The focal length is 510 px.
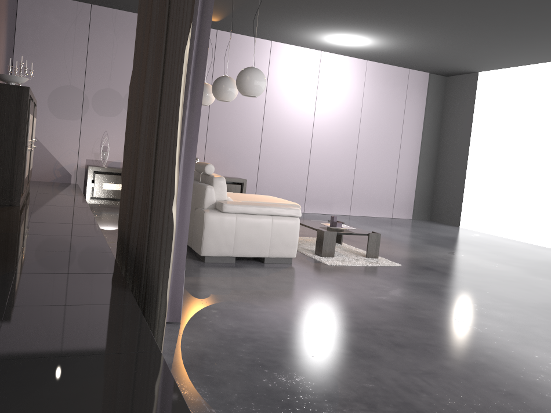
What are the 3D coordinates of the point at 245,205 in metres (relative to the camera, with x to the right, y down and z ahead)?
(-0.27, -0.01, 4.59)

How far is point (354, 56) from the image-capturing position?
31.1 feet

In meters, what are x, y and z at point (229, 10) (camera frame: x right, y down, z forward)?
(-0.66, -2.81, 7.25)

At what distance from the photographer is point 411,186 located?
10.5 meters

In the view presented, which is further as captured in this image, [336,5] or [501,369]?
[336,5]

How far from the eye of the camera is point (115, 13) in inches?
308

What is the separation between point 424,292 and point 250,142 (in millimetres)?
5312

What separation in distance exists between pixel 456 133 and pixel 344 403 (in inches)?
354

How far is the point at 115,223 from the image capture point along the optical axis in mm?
6095

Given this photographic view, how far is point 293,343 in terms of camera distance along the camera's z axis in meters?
2.79

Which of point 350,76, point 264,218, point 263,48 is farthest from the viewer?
point 350,76

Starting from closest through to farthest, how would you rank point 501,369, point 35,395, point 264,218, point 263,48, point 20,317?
point 35,395 < point 20,317 < point 501,369 < point 264,218 < point 263,48

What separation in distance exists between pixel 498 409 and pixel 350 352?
754mm

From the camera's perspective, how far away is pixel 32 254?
2.87 metres

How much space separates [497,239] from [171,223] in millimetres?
7613

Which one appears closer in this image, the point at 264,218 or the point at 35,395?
the point at 35,395

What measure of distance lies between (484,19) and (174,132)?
5478 mm

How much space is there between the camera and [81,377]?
149 centimetres

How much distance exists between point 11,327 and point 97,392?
1.92 feet

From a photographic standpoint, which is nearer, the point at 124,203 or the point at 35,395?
the point at 35,395

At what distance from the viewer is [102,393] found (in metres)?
1.41

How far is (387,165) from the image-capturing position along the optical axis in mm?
10191

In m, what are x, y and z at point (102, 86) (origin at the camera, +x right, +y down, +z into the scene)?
(-2.69, -1.86, 7.90)
